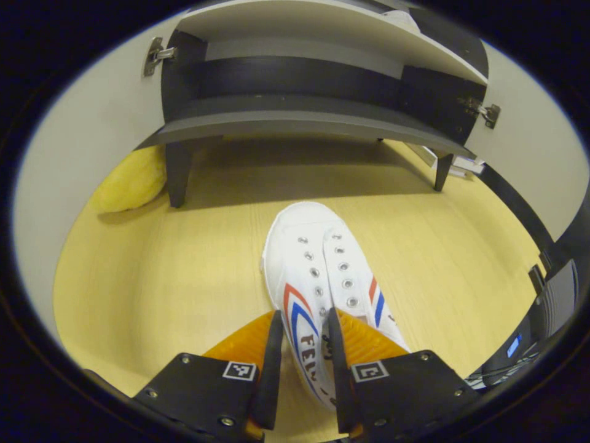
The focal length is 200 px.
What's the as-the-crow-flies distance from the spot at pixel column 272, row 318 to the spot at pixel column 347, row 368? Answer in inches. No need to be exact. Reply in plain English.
About 3 inches.
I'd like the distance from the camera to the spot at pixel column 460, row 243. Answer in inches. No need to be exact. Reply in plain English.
Looks like 9 inches.
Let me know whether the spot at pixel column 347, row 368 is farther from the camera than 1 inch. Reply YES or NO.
YES
